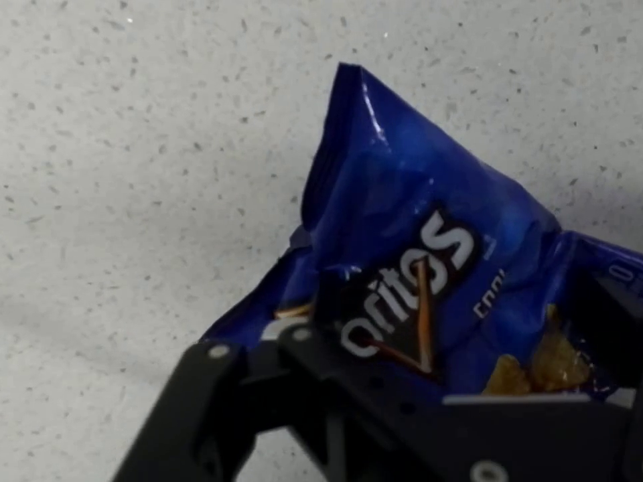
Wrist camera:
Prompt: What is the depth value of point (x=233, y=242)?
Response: roughly 0.193 m

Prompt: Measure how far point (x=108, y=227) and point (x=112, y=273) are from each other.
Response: roughly 0.020 m

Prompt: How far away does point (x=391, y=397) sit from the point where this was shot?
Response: roughly 0.086 m

